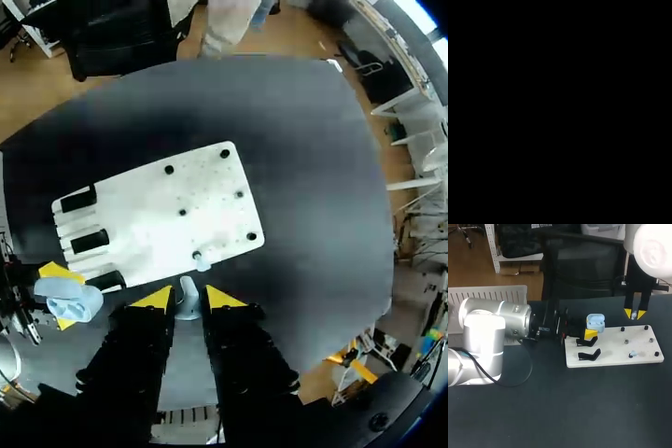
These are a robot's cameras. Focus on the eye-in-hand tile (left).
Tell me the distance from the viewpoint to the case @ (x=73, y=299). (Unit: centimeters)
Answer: ~10.6 centimeters
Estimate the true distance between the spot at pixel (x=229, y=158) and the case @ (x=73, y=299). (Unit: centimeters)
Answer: ~25.2 centimeters
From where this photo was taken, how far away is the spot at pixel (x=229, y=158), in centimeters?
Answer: ~27.1 centimeters
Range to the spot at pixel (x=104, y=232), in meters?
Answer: ~0.213 meters
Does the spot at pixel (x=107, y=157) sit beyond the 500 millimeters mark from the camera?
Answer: no
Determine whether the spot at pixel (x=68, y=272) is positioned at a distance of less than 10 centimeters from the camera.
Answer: no
